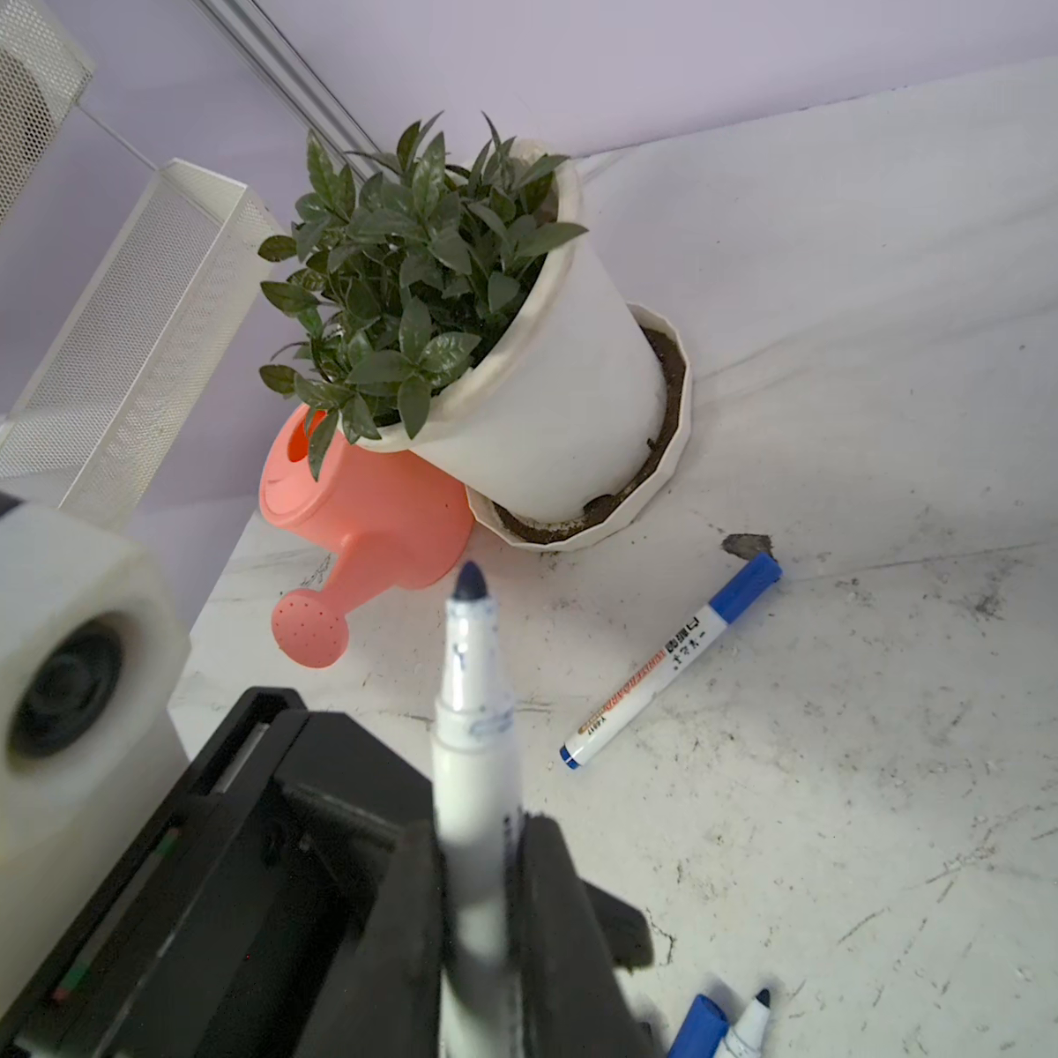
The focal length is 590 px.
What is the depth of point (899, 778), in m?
0.225
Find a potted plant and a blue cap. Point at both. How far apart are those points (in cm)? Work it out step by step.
Potted plant: at (477, 270), depth ≈ 25.2 cm
Blue cap: at (759, 575), depth ≈ 27.5 cm
Gap in the image plane ≈ 17.9 cm
Depth gap = 27.5 − 25.2 = 2.3 cm
Total distance = √(gap in the image plane² + depth gap²) = √(17.9² + 2.3²) = 18.0 cm
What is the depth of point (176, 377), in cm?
48.8
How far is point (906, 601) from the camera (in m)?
0.244
